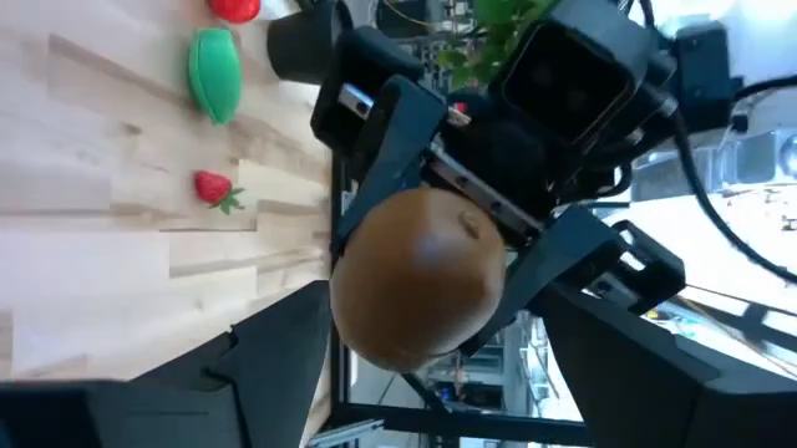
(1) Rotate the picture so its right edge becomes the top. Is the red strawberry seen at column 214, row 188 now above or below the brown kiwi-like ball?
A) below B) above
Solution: A
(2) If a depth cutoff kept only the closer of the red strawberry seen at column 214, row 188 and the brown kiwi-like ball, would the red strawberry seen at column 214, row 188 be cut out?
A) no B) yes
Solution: B
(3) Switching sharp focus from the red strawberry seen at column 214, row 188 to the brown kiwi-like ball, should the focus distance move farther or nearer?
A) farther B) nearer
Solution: B
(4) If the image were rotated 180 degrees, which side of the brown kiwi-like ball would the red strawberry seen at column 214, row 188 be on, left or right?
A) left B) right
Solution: B
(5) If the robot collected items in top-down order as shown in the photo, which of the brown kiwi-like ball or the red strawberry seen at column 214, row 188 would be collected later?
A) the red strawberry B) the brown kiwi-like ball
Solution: B
